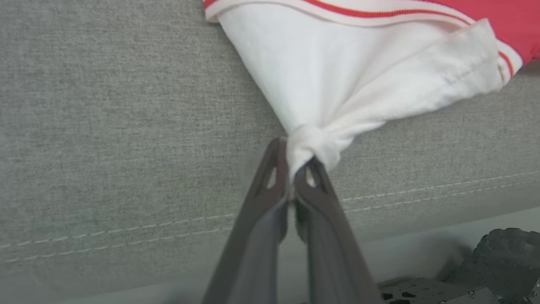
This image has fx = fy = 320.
nearer the camera? pixel 58,128 or pixel 366,189
pixel 58,128
Camera-to-white sleeve seen at 332,71 range? Roughly is fine.
about 0.13 m
Pixel 118,33 is how far from the camera? Roughly is fine.
about 0.13 m
Range to pixel 465,53? Roughly is fine.
about 0.14 m
Tell me how far into the scene pixel 185,8 sits, measured from the camera. Roughly is fine.
about 0.14 m
If you stretched a string from the white sleeve seen at 332,71 straight to pixel 465,53, how long would it be? Roughly is fine.
about 0.06 m
